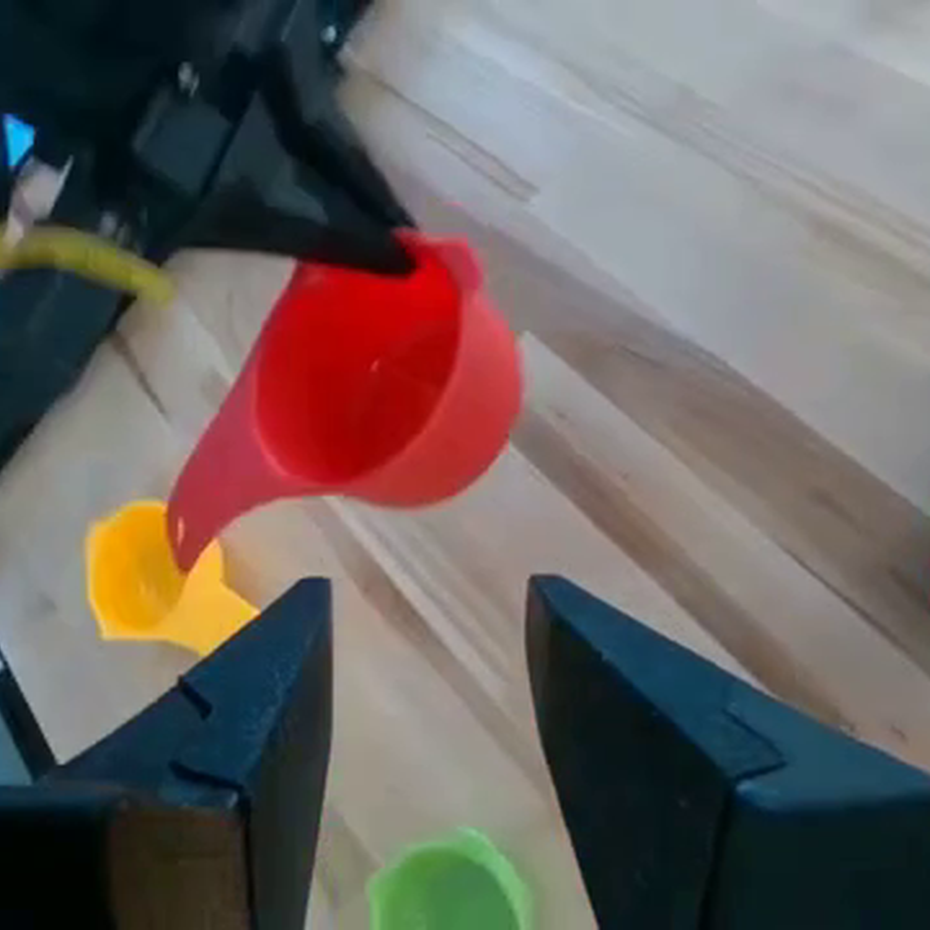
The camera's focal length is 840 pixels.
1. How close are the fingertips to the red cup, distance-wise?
17.0 cm
